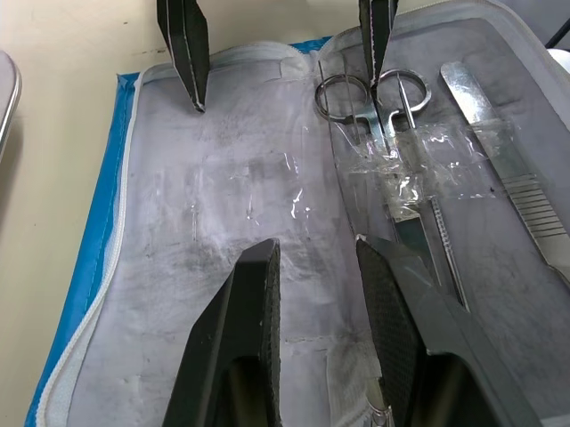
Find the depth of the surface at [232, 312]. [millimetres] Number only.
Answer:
67
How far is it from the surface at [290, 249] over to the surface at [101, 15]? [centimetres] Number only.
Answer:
20.4
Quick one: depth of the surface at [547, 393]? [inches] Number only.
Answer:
3.4
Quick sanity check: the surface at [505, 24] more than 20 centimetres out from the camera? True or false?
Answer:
false
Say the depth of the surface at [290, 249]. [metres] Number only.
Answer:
0.116
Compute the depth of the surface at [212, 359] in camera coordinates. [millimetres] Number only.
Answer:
59
